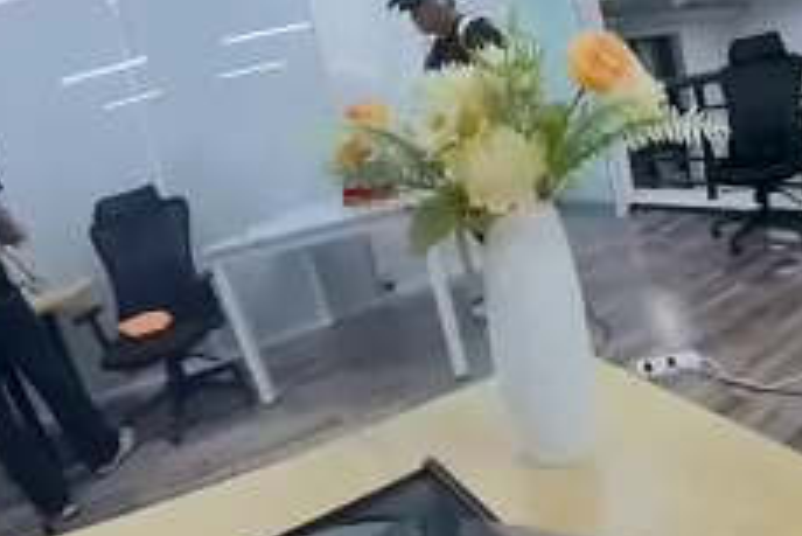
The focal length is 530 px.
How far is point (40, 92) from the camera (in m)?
2.308
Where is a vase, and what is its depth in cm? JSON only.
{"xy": [541, 331], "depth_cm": 32.1}
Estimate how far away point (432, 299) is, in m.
3.090
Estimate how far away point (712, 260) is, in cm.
254.9
